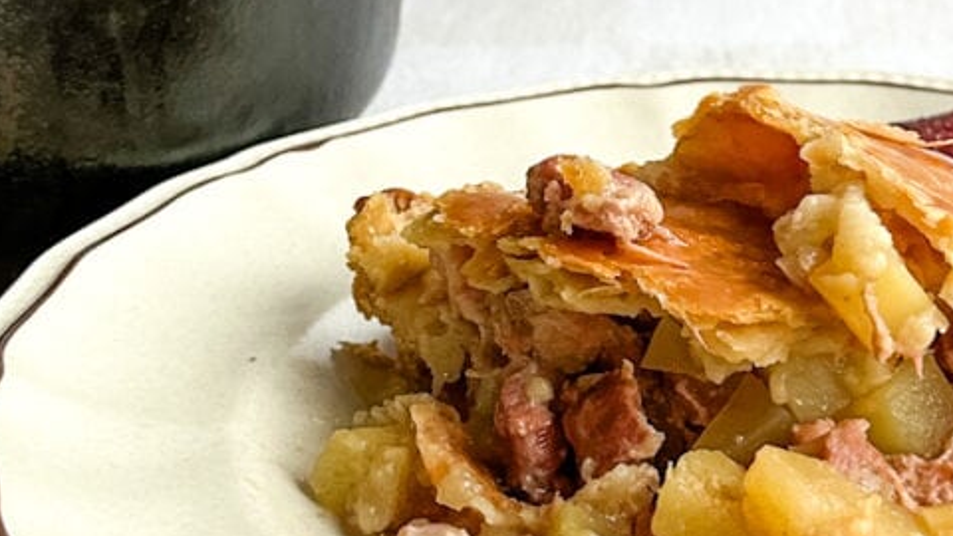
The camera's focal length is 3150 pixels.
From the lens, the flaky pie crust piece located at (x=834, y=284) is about 482 millimetres away.
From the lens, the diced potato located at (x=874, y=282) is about 480 millimetres away.
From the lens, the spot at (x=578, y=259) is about 493 millimetres away.
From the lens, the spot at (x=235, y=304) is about 556 millimetres away.
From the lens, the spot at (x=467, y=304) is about 521 millimetres away.
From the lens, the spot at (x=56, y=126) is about 601 millimetres away.
